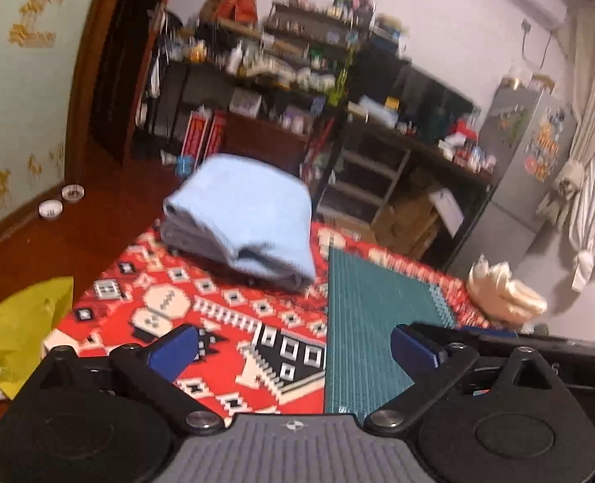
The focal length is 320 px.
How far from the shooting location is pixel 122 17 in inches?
56.90

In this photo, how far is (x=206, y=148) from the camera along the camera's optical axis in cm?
201.7

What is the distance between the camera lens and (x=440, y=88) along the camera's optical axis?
6.007 feet

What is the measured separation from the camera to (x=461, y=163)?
5.501 feet

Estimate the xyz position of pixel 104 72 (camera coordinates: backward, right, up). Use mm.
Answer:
(-1703, -1358, 1226)

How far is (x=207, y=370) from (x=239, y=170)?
46.7 cm

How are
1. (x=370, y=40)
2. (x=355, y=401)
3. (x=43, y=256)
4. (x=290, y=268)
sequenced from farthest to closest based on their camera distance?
(x=370, y=40) → (x=43, y=256) → (x=290, y=268) → (x=355, y=401)

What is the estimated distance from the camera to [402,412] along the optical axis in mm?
59

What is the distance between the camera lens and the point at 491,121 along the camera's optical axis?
184.2cm

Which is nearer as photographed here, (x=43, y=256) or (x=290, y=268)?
(x=290, y=268)

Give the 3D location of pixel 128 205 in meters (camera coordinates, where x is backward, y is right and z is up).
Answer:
(-1.451, -0.863, 0.191)

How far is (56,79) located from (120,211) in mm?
744

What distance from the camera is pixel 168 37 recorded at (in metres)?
1.598

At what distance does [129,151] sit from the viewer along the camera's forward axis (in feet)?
5.827

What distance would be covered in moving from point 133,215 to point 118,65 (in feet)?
3.696

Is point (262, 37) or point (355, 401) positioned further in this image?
point (262, 37)

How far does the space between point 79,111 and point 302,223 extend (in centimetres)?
134.1

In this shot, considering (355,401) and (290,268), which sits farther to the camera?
(290,268)

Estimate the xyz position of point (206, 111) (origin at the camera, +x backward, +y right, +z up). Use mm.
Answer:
(-1920, -596, 866)

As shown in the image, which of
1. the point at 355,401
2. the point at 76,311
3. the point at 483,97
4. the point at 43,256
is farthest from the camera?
the point at 483,97

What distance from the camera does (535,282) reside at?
171.6 cm

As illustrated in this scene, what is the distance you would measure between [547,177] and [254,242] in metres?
1.994

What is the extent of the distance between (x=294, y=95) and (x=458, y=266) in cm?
152.0
